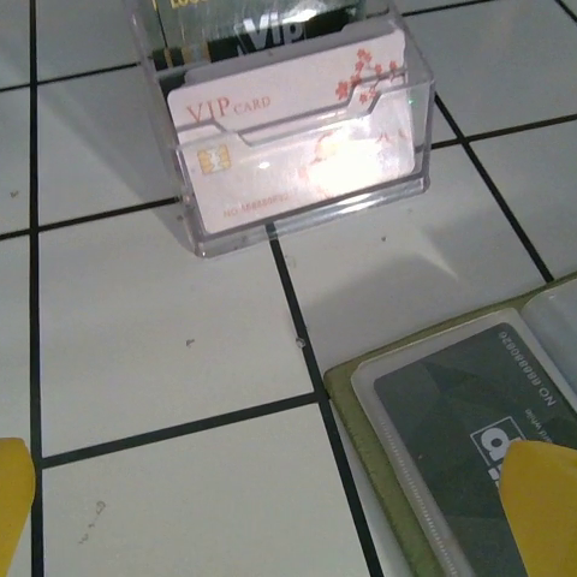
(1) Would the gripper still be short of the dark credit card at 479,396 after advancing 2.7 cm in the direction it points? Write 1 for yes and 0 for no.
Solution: 1
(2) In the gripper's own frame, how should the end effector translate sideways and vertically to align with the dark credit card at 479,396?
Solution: 70 mm to the right / 26 mm down.
